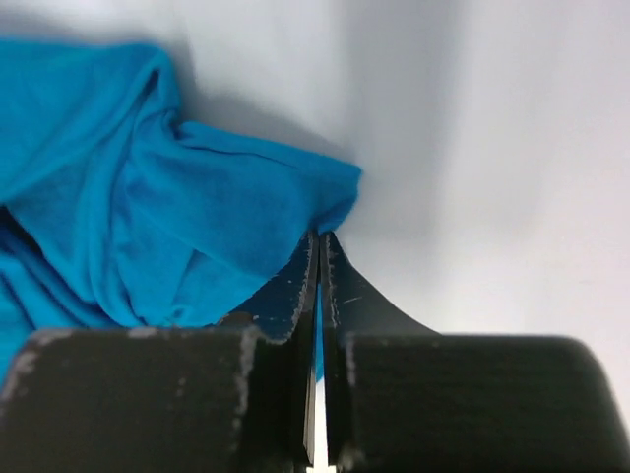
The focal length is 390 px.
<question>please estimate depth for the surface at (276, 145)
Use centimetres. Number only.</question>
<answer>13.9</answer>
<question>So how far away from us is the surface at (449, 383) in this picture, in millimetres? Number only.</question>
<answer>36</answer>
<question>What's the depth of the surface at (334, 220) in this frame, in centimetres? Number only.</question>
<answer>14.4</answer>
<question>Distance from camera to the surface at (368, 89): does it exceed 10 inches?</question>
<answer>No.</answer>
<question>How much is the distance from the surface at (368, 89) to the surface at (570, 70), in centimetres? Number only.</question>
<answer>5.6</answer>
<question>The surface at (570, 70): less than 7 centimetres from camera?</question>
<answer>No.</answer>
